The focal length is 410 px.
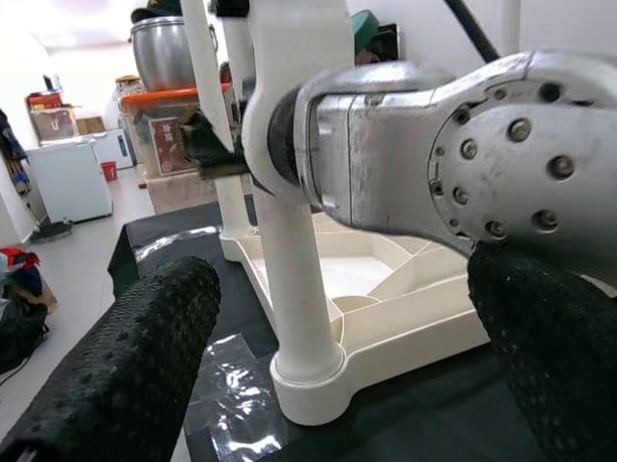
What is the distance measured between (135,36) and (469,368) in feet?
4.894

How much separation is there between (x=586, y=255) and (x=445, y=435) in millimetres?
202

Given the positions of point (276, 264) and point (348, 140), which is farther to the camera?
point (276, 264)

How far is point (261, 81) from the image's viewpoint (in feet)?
0.610

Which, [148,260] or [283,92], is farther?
[148,260]

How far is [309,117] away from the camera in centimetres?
16.1

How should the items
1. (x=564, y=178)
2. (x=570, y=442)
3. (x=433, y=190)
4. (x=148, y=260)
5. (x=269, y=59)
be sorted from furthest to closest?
1. (x=148, y=260)
2. (x=269, y=59)
3. (x=433, y=190)
4. (x=564, y=178)
5. (x=570, y=442)

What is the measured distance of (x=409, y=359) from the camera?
0.306 m

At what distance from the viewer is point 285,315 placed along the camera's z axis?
269 millimetres

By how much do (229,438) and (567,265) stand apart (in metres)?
0.250

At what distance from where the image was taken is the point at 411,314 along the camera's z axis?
326 mm

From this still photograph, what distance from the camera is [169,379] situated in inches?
2.86

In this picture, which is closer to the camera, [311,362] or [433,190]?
[433,190]

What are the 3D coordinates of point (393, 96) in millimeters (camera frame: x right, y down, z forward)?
(27, -42, 127)

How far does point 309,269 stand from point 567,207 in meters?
0.182

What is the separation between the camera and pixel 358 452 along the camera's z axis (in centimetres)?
25.1

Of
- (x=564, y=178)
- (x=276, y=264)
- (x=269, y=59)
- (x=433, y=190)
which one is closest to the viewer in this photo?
(x=564, y=178)

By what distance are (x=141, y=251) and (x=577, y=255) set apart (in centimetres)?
65.7

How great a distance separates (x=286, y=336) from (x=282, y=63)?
0.170 metres

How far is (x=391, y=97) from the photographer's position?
0.128m

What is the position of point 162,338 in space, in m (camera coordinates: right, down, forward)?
(-0.025, 0.019, 0.072)

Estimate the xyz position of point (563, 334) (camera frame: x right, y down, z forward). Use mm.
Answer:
(43, 17, 68)

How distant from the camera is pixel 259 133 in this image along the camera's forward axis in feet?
0.627
